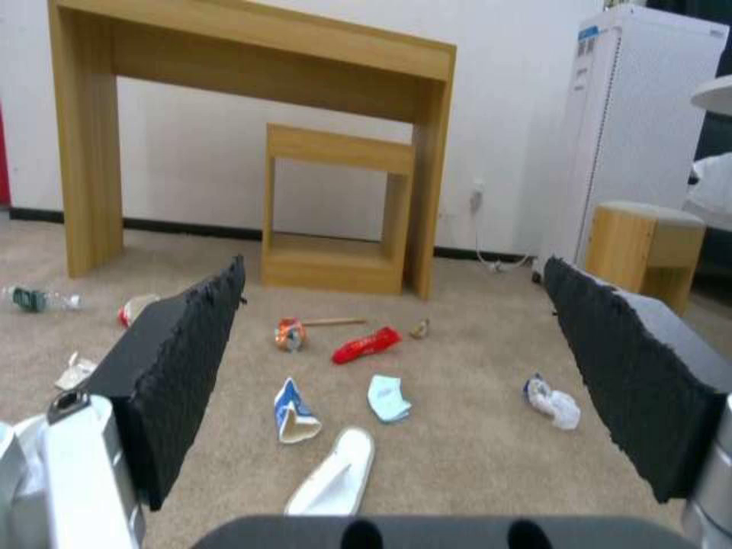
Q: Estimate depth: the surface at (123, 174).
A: Around 1.83 m.
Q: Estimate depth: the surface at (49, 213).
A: Around 1.78 m.
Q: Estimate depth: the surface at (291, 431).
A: Around 0.76 m.
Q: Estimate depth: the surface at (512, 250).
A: Around 2.30 m.
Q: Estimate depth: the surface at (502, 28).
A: Around 2.02 m.
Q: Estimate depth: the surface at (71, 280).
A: Around 1.28 m.
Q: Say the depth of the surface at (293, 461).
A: Around 0.72 m.
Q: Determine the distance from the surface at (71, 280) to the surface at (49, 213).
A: Around 0.76 m.
